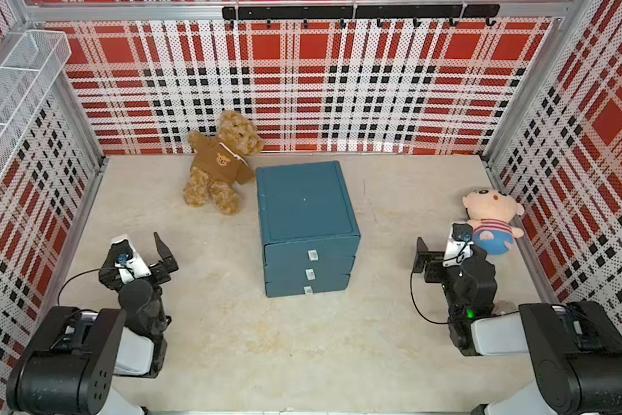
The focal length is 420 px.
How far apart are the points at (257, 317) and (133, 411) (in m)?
0.335
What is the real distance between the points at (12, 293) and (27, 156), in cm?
30.2
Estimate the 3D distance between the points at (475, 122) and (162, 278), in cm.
95.1
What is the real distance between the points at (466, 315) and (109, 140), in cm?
105.2
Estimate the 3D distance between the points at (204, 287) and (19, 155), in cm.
50.8
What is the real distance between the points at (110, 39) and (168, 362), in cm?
74.6
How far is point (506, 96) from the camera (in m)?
1.122
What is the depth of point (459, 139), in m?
1.239
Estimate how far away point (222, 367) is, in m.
0.849
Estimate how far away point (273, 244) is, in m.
0.778
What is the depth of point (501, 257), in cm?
98.4
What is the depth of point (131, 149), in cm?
127.8
